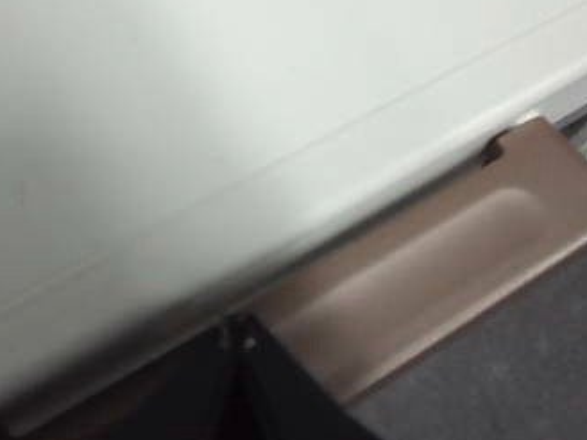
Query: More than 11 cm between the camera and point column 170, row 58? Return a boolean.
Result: true
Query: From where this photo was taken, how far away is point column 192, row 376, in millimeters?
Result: approximately 108 mm
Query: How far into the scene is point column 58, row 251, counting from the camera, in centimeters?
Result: approximately 13.0 cm
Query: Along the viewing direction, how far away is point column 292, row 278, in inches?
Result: approximately 5.8 in
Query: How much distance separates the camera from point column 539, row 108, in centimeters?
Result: approximately 16.5 cm
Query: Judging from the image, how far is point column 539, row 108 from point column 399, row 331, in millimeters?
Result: approximately 55 mm
